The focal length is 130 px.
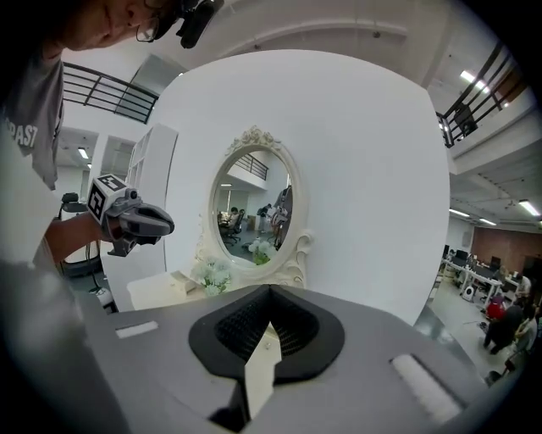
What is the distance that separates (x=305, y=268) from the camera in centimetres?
48.4

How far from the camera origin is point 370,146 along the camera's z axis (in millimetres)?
379

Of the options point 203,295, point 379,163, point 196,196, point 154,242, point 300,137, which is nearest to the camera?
point 154,242

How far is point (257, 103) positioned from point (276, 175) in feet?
1.49

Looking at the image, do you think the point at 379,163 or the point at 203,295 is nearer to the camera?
the point at 379,163

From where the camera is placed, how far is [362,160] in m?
0.40

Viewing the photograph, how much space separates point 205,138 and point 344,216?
970mm

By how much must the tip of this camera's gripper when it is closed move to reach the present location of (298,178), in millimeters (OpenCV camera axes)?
(112, -212, 364)

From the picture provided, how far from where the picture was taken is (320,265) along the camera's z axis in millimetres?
462

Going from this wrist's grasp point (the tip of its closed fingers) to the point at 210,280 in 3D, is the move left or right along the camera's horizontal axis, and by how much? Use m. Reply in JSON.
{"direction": "left", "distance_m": 0.194}

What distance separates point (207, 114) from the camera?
0.76 meters

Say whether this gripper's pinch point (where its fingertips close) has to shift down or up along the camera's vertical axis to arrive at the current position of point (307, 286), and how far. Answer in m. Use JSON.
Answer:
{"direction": "down", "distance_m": 0.222}

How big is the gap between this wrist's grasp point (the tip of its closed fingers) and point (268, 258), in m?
0.49

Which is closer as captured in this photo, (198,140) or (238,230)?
(238,230)

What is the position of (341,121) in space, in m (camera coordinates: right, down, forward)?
(0.292, -0.406, 0.411)

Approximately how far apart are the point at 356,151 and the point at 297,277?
0.55 meters

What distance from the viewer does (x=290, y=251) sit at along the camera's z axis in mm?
490

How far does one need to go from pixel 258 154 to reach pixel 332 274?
61.4cm

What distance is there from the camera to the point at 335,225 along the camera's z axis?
440mm

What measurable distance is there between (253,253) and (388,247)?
58.2cm

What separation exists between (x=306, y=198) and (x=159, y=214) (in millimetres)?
450

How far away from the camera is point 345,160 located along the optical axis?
0.42 m

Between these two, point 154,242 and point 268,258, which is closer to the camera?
point 154,242

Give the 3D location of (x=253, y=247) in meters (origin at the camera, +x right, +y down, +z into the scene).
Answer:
(-0.086, 0.139, 0.617)

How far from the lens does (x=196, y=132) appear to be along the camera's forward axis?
0.81 metres

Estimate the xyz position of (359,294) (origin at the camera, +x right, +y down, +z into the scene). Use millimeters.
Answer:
(352, 298, 406)

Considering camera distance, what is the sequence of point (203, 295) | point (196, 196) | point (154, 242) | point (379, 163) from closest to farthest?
point (154, 242) < point (379, 163) < point (203, 295) < point (196, 196)
